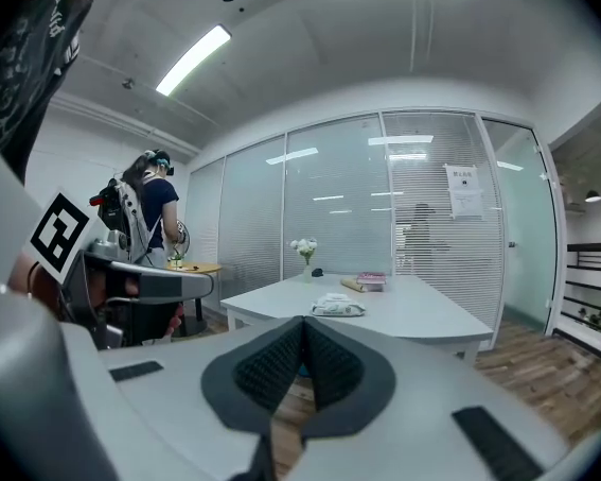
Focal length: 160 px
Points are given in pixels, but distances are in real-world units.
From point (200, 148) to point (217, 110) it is 0.8 m.
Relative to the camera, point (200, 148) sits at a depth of 2.7 m.
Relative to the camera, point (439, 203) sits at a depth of 1.1 m.
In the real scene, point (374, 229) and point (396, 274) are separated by 0.4 m, point to point.
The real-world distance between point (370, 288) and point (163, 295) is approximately 0.9 m.
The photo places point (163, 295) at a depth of 0.1 m.
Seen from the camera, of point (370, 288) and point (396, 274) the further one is point (396, 274).
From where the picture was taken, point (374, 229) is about 1.3 m away.
